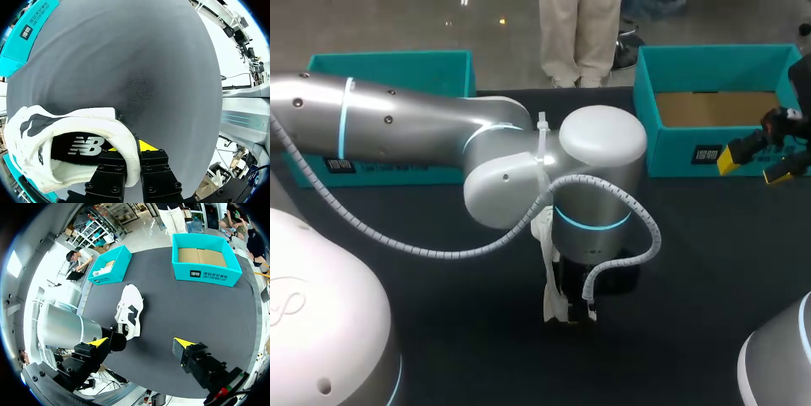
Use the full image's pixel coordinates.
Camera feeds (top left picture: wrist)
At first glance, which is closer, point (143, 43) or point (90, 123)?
point (90, 123)

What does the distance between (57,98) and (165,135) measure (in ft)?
0.81

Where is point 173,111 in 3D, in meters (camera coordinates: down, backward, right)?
(0.020, -0.180, 0.080)

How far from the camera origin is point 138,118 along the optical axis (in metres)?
0.17

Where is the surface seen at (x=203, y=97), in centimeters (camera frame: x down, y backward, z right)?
(-1.0, -18.9, 16.8)

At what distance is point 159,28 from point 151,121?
22.2cm

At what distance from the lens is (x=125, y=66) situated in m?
0.17

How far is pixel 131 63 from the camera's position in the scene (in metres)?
0.17

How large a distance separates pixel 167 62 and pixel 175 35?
0.305ft

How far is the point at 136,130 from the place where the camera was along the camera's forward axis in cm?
17.3

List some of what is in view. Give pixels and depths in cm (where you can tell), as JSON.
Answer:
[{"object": "dark insole", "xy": [81, 148]}, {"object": "white shoe", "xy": [59, 130], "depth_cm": 6.7}]

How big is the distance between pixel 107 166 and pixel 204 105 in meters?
0.24

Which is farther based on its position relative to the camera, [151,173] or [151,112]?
[151,112]

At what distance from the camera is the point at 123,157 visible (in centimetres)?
7.4

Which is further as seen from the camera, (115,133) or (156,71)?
(156,71)

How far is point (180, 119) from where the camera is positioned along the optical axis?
0.597 ft

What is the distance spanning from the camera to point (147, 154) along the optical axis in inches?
3.08

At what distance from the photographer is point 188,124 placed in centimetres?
18.5
